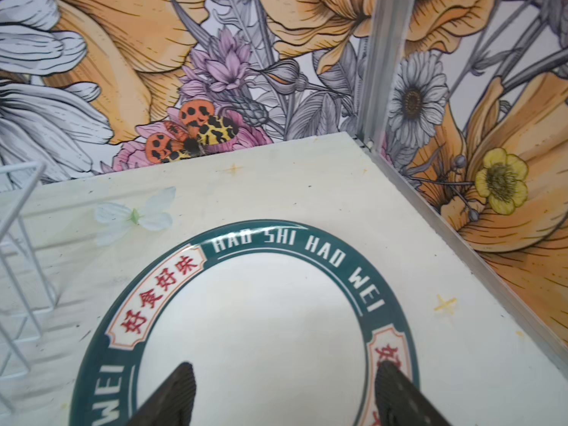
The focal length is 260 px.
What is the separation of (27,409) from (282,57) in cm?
44.7

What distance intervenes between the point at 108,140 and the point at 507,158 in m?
0.516

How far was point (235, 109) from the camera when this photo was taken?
1.381 feet

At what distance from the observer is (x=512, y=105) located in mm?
253

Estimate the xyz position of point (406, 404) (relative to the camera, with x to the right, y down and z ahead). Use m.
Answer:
(0.033, 0.049, 0.067)

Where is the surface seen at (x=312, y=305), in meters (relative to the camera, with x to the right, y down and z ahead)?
(0.022, 0.066, 0.189)

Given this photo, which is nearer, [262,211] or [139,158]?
[262,211]

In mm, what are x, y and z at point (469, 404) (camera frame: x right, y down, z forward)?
(125, 121, 165)

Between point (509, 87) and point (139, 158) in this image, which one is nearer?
point (509, 87)

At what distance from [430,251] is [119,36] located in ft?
1.423

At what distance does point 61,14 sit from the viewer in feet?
1.016

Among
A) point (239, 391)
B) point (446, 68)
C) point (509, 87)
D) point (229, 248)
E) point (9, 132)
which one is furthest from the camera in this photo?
point (9, 132)

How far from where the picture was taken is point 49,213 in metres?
0.335

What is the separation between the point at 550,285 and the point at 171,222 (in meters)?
0.401

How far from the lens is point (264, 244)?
225 millimetres

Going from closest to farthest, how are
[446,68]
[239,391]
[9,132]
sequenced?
[239,391] < [446,68] < [9,132]

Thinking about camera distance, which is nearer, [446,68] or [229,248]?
[229,248]

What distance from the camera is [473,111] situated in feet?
0.966

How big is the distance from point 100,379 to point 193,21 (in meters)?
0.376

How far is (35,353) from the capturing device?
0.204 m

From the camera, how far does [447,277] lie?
0.236m

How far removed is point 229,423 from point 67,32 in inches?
16.75

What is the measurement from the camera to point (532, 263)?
0.830 feet
